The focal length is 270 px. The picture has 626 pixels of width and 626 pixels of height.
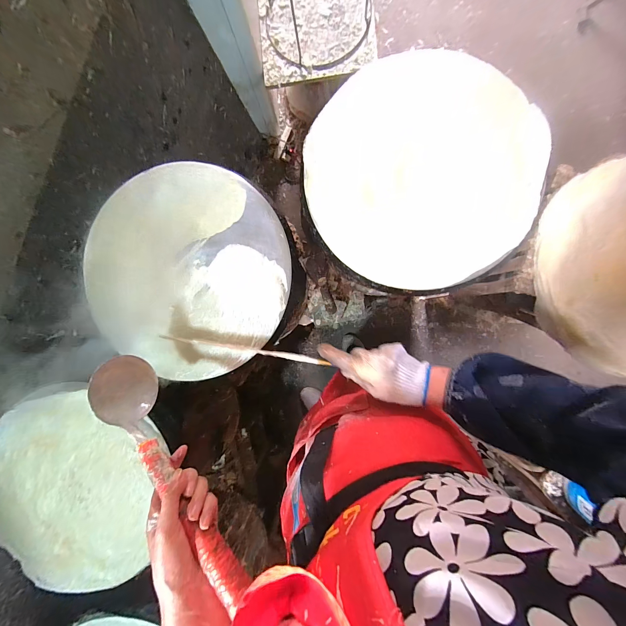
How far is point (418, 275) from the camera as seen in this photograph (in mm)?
463

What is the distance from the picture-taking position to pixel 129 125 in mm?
729

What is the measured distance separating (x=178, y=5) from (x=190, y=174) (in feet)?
2.125

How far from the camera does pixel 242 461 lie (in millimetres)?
1017

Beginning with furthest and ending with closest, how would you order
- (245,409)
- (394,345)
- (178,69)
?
(245,409) → (178,69) → (394,345)

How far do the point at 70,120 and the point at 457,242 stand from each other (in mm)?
848

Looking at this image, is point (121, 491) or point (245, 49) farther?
point (245, 49)

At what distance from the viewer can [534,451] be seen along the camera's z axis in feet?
1.038

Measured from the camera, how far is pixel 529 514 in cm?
19.6

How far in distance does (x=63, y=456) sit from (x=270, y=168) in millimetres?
1357

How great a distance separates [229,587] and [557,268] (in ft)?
2.161

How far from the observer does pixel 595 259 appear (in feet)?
1.564

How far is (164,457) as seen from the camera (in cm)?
34.2

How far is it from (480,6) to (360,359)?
6.334 ft

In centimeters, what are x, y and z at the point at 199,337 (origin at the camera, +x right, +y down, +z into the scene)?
(-20.4, 4.3, 49.0)

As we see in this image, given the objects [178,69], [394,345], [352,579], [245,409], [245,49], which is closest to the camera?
[352,579]

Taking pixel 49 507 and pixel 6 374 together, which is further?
pixel 6 374

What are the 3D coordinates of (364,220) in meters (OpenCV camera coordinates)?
(0.088, -0.158, 0.466)

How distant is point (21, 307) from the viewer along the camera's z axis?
0.650 m

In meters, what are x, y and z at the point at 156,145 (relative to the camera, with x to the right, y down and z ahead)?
(-0.476, -0.511, 0.833)

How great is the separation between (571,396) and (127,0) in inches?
43.65

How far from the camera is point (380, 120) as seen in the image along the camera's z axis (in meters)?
0.469

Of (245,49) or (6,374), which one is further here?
(245,49)
